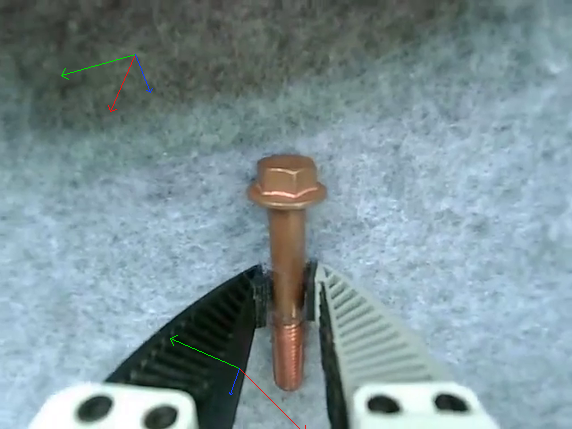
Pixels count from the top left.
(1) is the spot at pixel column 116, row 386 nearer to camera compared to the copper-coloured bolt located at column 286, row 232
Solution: yep
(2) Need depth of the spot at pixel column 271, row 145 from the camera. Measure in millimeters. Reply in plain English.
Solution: From where the picture was taken, the spot at pixel column 271, row 145 is about 100 mm away.
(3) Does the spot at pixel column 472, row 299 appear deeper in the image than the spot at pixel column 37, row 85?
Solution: yep
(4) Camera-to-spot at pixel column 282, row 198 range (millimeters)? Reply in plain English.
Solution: By my estimate, the spot at pixel column 282, row 198 is 94 mm from the camera.
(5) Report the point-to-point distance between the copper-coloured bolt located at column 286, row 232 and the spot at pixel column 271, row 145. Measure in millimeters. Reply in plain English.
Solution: The actual distance between the copper-coloured bolt located at column 286, row 232 and the spot at pixel column 271, row 145 is close to 22 mm.
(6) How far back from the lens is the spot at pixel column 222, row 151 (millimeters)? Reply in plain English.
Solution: The distance from the camera to the spot at pixel column 222, row 151 is 101 mm.
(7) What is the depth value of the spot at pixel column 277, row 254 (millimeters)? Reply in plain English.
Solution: The spot at pixel column 277, row 254 lies at roughly 105 mm from the camera.
